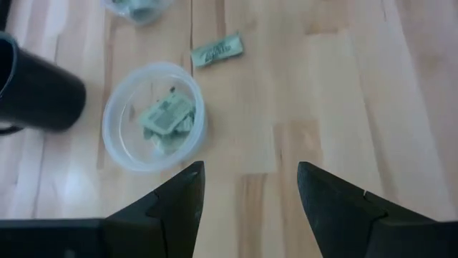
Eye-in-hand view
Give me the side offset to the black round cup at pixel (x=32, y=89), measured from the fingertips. Left: 226 mm.
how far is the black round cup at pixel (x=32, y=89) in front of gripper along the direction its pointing Roughly 152 mm.
